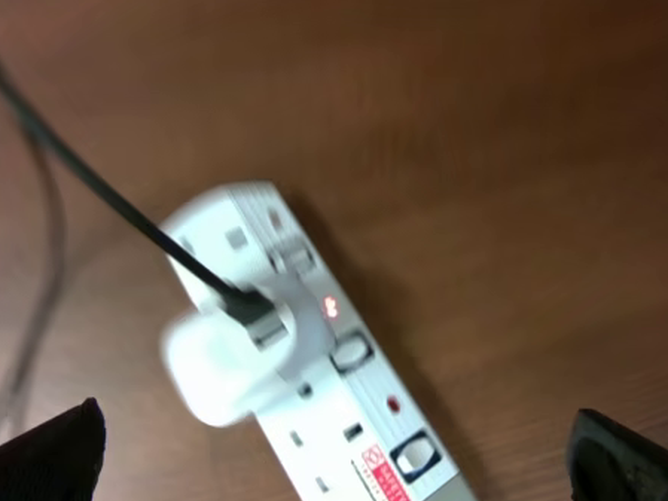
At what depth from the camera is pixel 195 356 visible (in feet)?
0.657

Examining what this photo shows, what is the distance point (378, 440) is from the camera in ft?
0.694

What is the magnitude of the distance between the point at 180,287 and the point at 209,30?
16.9cm

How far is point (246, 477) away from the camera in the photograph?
0.777ft

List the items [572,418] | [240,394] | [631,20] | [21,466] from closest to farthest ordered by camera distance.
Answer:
[21,466]
[240,394]
[572,418]
[631,20]

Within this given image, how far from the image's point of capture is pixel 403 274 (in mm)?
255

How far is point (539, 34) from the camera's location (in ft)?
0.931

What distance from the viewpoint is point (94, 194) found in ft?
0.949

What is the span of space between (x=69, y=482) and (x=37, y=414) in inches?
8.42

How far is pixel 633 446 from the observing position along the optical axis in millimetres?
75

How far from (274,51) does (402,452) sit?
241 millimetres

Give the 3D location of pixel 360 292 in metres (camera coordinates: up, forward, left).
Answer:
(-0.022, 0.255, -0.014)

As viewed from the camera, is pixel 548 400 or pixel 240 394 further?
pixel 548 400

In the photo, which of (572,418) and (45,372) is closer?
(572,418)

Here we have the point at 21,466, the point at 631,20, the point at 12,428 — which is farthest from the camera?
the point at 631,20

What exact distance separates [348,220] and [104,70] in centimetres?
19.2

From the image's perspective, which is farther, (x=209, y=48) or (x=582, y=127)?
(x=209, y=48)

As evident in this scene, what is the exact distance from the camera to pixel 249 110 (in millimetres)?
292

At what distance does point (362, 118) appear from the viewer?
0.926ft

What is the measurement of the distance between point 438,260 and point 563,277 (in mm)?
64

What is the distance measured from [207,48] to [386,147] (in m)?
0.135

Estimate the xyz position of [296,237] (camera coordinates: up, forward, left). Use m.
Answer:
(0.007, 0.249, 0.019)

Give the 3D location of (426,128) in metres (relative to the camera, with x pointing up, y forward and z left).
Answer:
(0.070, 0.276, -0.053)
